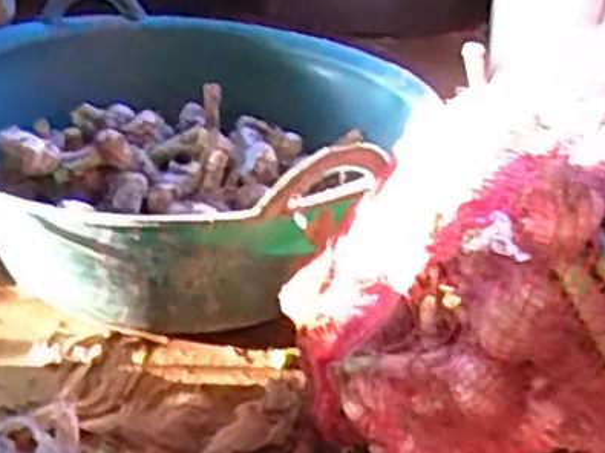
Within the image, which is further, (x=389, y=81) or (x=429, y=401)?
(x=389, y=81)

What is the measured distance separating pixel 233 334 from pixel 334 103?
359mm

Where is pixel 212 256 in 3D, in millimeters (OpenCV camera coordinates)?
(-75, 25, 734)

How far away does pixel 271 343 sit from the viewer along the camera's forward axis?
83.1 cm

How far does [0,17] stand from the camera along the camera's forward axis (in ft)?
3.297

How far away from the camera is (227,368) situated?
815 mm

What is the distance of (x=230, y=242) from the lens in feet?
2.373

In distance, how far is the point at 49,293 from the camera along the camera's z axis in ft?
2.700

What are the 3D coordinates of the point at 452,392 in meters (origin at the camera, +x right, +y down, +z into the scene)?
(0.094, 0.104, 0.569)

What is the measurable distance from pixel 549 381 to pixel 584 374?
2.1cm

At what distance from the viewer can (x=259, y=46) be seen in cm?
109.3

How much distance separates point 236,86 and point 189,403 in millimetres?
489

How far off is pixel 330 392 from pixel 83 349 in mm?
234

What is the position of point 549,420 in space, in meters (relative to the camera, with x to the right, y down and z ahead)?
(0.148, 0.116, 0.548)

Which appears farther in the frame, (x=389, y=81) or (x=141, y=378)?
(x=389, y=81)

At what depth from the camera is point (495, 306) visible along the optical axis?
1.669 ft

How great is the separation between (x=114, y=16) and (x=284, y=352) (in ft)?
1.712

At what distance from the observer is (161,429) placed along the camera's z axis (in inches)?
28.10

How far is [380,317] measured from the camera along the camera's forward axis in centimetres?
61.8

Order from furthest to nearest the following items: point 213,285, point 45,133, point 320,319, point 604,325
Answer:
point 45,133 → point 213,285 → point 320,319 → point 604,325

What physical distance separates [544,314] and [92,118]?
629 millimetres

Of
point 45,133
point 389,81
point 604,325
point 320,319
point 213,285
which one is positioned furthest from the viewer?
point 389,81

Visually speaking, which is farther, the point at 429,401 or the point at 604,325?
the point at 429,401
